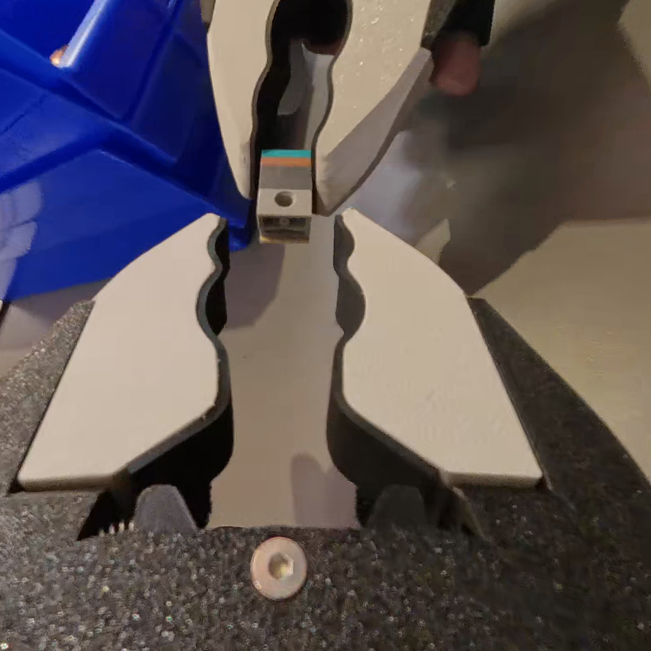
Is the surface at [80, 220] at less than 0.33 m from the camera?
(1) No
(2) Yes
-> 2
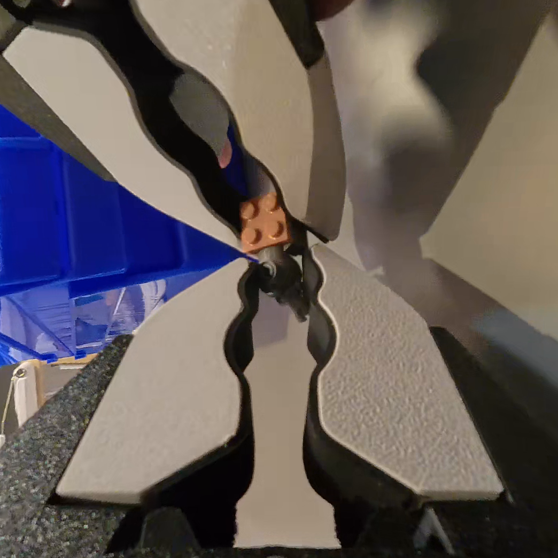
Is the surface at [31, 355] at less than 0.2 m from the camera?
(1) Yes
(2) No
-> 2
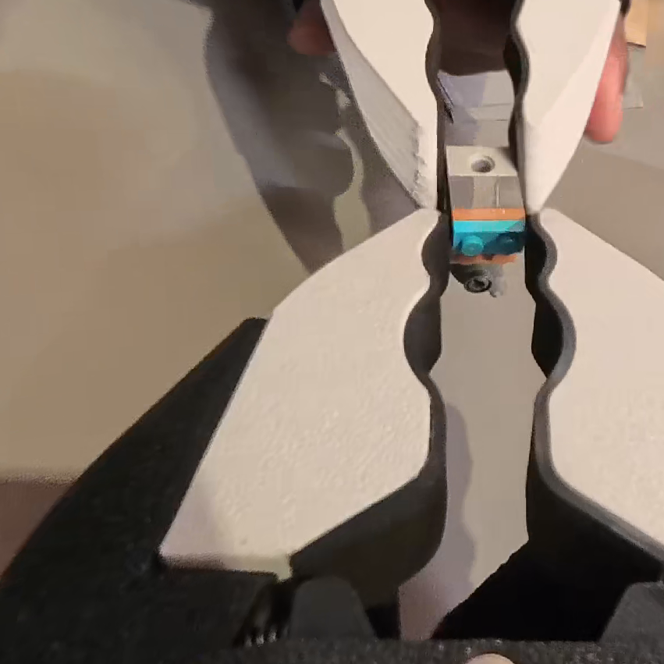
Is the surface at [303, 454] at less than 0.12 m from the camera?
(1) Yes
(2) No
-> 1
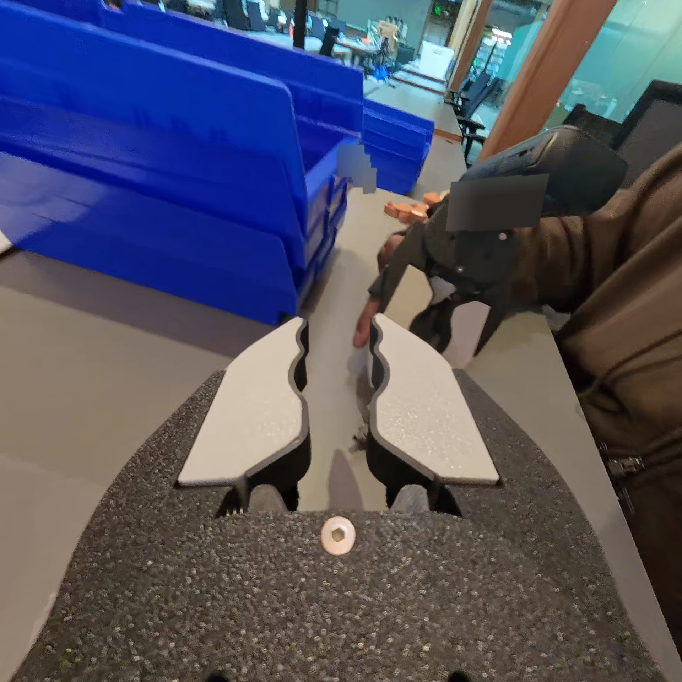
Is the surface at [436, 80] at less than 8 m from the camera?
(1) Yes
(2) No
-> 1
